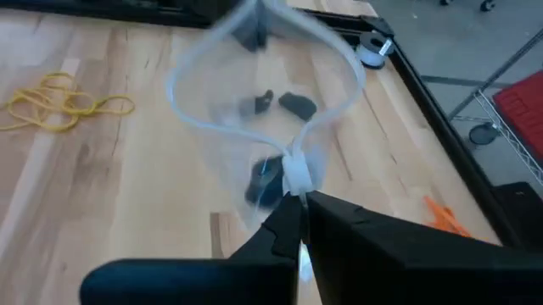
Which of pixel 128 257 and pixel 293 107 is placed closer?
pixel 128 257

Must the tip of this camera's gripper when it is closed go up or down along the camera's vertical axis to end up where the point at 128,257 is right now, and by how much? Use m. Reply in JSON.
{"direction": "down", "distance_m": 0.074}

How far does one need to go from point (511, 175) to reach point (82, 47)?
6.170 feet

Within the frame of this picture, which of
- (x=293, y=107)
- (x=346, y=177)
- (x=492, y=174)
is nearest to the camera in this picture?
(x=346, y=177)

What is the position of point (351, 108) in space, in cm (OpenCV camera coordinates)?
(12.3, -7.1, 42.8)

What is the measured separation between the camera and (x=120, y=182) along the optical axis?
28.3 centimetres

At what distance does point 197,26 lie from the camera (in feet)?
1.490

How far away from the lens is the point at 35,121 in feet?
0.971

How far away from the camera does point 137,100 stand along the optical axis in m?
0.346

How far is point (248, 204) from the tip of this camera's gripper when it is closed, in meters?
0.199

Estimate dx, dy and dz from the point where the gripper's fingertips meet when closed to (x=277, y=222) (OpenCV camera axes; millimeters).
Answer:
(-9, 0, -34)

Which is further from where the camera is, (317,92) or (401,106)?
(401,106)

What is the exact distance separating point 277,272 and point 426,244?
0.035 metres

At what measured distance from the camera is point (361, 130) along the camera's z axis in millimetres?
406

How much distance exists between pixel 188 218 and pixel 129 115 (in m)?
0.152

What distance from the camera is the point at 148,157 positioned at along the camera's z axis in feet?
1.004

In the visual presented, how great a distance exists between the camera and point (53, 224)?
0.247 m

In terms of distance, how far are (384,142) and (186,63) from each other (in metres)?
0.309

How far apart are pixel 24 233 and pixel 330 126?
1.170 feet

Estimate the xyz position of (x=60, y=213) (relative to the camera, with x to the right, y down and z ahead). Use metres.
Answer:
(-0.198, 0.054, 0.254)

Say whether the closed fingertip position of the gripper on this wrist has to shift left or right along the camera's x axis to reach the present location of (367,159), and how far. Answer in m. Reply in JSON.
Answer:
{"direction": "right", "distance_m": 0.120}

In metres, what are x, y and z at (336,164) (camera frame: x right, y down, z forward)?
(0.083, 0.013, 0.359)

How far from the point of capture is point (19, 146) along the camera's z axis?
0.279m

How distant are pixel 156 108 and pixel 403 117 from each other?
374mm

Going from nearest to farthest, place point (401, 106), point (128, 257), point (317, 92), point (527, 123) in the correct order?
point (128, 257) < point (317, 92) < point (401, 106) < point (527, 123)

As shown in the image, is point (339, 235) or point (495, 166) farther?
point (495, 166)

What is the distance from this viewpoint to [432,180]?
38.2cm
